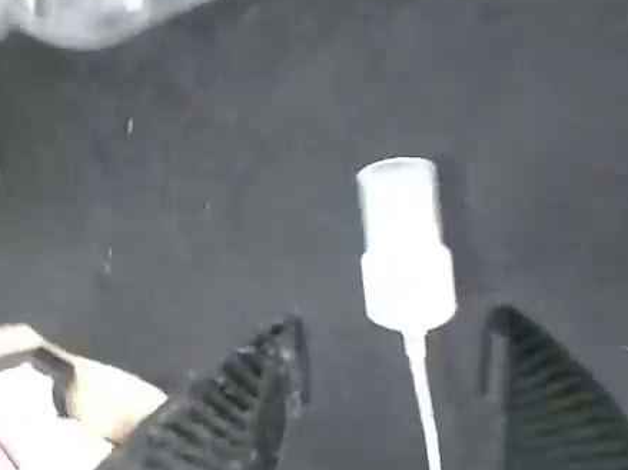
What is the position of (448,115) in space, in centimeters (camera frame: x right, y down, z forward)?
(3.4, -3.0, 16.0)

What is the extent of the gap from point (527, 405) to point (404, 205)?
72 mm

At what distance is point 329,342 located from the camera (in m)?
0.198

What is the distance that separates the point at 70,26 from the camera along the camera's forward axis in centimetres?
13.9

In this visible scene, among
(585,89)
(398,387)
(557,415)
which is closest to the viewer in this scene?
(557,415)

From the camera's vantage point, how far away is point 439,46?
154 millimetres

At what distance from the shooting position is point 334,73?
161 mm

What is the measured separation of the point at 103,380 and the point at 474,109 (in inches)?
5.88

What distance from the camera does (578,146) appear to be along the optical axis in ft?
0.517

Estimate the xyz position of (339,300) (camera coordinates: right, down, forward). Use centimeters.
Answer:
(0.8, 2.0, 19.1)

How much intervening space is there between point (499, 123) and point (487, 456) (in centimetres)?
11.4

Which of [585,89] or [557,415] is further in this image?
[585,89]

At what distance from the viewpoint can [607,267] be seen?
170 millimetres

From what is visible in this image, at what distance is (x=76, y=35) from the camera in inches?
5.57

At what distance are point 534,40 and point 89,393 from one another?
17.8 centimetres

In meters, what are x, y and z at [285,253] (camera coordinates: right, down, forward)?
(-0.008, 0.005, 0.187)

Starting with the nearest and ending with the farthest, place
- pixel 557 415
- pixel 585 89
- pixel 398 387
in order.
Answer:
pixel 557 415, pixel 585 89, pixel 398 387

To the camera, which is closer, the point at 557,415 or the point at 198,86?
the point at 557,415

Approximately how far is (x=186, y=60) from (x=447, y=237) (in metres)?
0.081

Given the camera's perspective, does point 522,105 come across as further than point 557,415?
Yes

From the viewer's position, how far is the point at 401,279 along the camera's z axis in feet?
0.526

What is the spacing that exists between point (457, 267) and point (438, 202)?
2.1cm

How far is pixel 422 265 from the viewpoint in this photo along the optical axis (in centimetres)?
16.0
